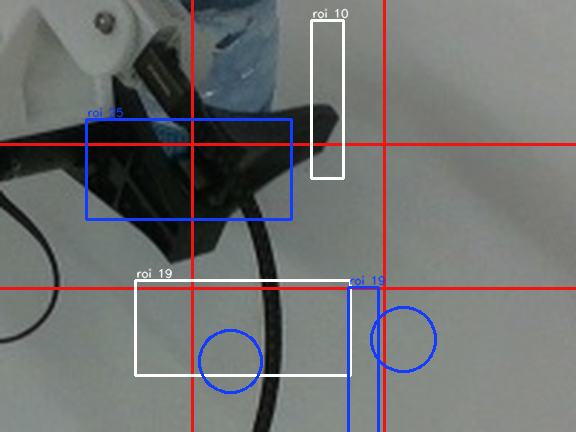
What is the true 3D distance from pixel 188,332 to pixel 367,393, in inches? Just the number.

3.0

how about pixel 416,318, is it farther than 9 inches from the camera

Yes

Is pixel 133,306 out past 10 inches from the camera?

Yes

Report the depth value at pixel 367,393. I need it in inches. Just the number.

20.9

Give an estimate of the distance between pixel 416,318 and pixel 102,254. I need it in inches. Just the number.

5.3

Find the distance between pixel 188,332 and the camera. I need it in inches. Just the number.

21.1

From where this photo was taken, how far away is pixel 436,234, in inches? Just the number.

22.9

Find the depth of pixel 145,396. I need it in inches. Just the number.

20.3

